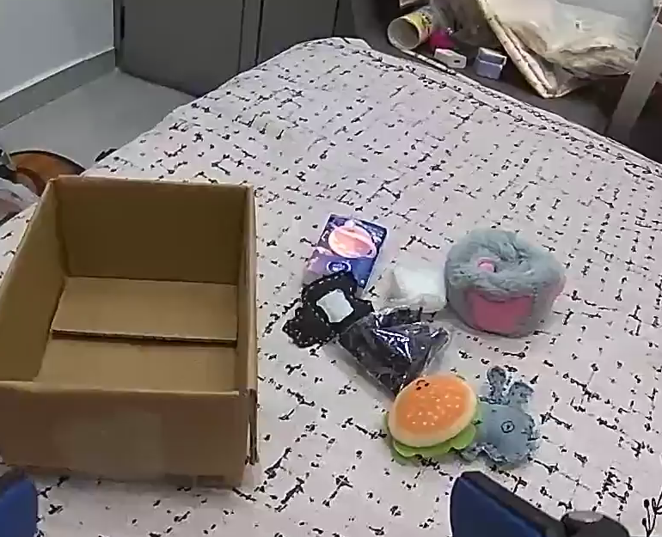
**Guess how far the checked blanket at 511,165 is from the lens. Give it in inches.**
About 29.2 in.

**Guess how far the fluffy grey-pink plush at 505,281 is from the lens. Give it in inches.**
About 18.6 in.

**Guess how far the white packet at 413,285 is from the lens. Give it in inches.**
About 19.9 in.

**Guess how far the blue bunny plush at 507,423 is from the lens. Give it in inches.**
About 16.2 in.

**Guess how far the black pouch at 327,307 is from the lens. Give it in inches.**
About 19.3 in.

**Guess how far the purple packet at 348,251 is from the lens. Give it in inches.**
About 21.1 in.

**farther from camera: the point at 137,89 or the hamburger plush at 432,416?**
The point at 137,89.

